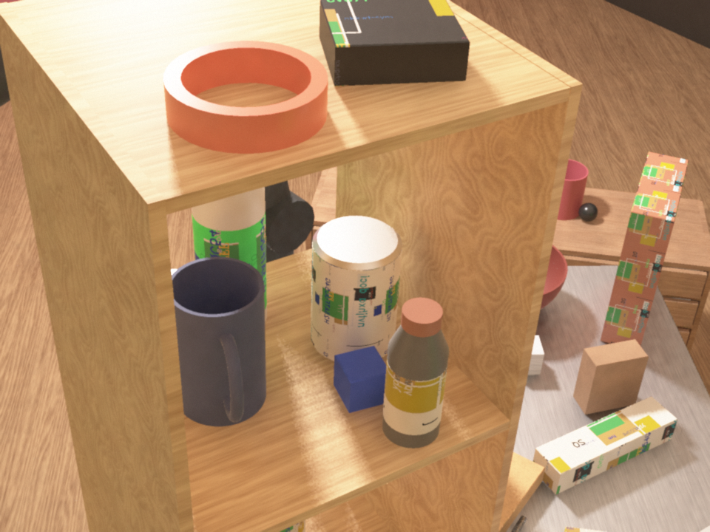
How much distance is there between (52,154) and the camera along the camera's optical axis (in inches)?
27.63

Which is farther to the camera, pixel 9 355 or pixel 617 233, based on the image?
pixel 9 355

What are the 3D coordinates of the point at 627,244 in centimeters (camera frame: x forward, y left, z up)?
(130.4, -34.3, 2.6)

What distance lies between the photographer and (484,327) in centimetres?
83.6

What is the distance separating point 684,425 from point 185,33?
0.857 meters

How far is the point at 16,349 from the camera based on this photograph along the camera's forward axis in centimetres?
252.5

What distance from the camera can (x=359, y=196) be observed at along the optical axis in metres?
0.959

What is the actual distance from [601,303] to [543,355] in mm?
191

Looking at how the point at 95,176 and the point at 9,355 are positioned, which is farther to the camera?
the point at 9,355

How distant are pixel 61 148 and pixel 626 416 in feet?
2.651

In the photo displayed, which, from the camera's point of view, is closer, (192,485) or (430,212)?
(192,485)

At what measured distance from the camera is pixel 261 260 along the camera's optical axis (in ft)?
2.891

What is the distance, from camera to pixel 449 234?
84.1cm

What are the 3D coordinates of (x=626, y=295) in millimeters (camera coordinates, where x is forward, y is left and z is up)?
(1347, -353, -38)

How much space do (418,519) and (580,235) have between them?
4.399 feet

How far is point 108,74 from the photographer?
2.139ft

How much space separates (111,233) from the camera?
2.044 ft

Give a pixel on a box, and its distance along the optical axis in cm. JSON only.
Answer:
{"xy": [610, 376], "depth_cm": 125.9}
